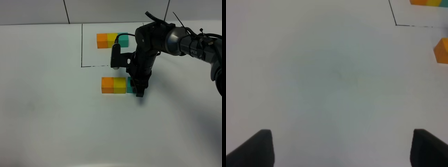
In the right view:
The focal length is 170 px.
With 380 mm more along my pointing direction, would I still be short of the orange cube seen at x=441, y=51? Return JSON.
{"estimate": false}
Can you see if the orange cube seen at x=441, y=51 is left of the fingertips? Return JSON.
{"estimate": false}
